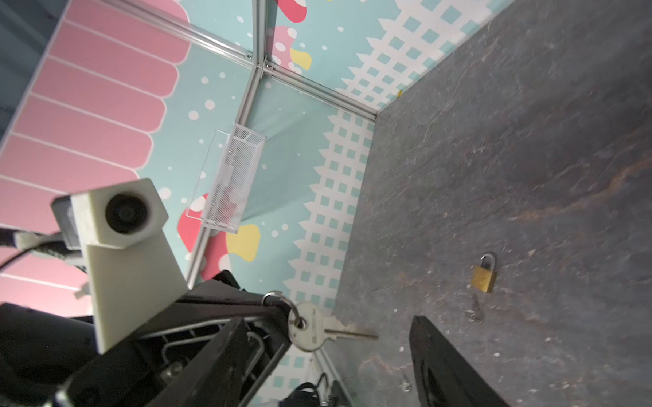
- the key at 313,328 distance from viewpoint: 4.0 in
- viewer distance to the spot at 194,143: 29.1 in
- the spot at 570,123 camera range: 10.2 in
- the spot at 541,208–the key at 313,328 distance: 11.7 in
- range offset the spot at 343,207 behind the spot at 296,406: 16.1 in
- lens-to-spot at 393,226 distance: 21.4 in
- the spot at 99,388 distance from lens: 4.4 in
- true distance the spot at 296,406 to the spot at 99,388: 16.8 in
